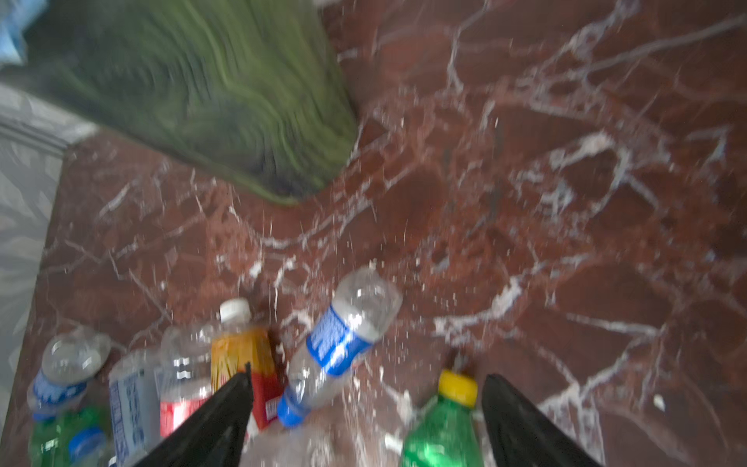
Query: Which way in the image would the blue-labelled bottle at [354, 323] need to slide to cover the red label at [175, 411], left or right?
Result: Left
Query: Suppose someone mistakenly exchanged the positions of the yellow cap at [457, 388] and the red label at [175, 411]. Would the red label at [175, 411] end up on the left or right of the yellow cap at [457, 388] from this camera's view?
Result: Right
